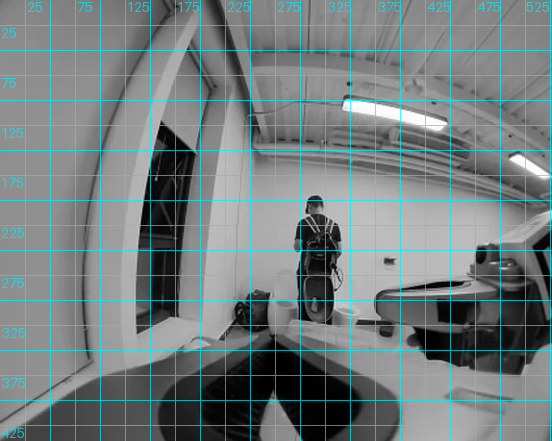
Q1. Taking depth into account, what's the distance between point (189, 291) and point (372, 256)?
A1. 2.58 m

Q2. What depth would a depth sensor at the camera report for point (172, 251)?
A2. 1.50 m

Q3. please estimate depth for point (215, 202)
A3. 1.64 m

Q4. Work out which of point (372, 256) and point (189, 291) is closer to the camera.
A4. Point (189, 291)

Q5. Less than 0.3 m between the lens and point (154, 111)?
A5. No

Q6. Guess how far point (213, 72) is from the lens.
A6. 1.56 m

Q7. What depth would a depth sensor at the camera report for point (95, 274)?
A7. 0.67 m

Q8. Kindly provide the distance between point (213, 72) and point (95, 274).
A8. 1.84 m

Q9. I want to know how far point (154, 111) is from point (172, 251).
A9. 1.08 m

